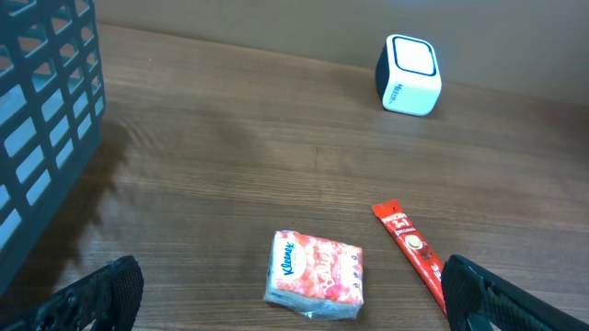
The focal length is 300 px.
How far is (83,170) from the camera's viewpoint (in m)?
0.28

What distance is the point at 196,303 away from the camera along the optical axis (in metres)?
0.22

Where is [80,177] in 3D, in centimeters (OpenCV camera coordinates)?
(-20.2, 1.1, 27.8)

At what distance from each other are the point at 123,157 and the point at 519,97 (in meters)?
0.78

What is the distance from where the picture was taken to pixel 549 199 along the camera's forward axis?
40.1cm

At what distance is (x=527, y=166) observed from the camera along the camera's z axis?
454 mm

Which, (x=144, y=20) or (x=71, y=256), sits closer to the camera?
(x=71, y=256)

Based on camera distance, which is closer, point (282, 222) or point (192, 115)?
point (282, 222)

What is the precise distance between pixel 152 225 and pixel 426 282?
0.25 m

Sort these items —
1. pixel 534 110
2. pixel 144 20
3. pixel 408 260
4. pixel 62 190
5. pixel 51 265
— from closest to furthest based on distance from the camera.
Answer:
pixel 51 265 → pixel 62 190 → pixel 408 260 → pixel 144 20 → pixel 534 110

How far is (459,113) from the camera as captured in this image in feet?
1.77

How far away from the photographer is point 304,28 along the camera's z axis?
55.7cm

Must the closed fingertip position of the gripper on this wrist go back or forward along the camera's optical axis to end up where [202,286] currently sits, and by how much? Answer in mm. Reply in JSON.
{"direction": "forward", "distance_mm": 133}

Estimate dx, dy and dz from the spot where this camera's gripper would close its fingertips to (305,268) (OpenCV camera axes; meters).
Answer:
(0.008, 0.044, 0.130)

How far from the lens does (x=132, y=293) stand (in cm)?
9.0

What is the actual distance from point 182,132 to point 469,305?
33.8 centimetres

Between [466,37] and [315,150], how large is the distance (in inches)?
17.04

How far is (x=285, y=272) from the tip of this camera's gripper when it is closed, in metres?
0.13

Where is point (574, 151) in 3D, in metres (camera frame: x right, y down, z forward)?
(0.494, -0.026, 0.523)

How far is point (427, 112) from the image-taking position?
1.629 feet

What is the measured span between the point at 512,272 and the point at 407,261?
4.49 inches

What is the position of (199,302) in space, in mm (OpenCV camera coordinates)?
(-71, 101, 219)

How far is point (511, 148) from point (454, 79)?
223mm

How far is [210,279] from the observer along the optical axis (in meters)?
0.23

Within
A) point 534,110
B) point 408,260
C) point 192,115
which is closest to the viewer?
point 408,260

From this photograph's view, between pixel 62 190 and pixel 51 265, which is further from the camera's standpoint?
pixel 62 190

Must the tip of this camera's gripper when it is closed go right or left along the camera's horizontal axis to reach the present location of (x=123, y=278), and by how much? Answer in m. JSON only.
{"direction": "left", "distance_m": 0.048}
